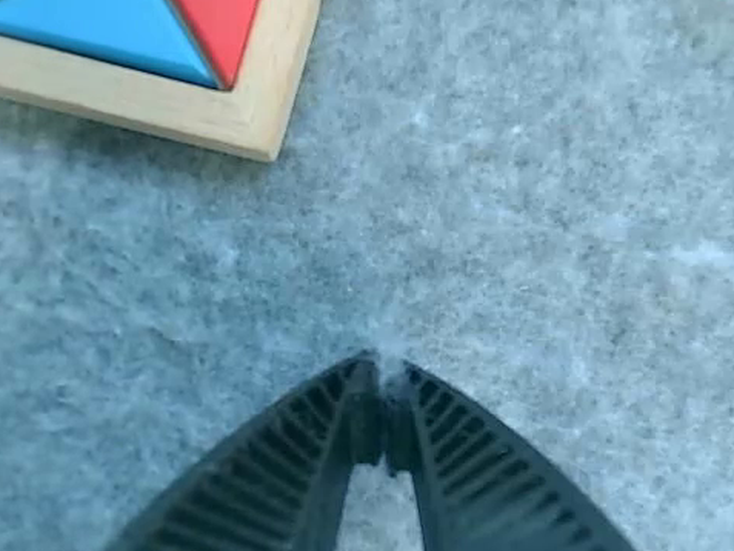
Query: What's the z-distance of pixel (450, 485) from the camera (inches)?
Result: Around 3.7 in.
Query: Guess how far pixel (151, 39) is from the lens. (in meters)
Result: Around 0.134 m.
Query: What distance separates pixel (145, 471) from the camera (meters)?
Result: Around 0.137 m.
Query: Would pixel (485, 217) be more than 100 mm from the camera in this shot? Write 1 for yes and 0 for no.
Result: 1
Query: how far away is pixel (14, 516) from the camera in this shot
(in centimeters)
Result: Around 13.7 cm.
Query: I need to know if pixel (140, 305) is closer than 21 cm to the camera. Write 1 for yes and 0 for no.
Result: 1
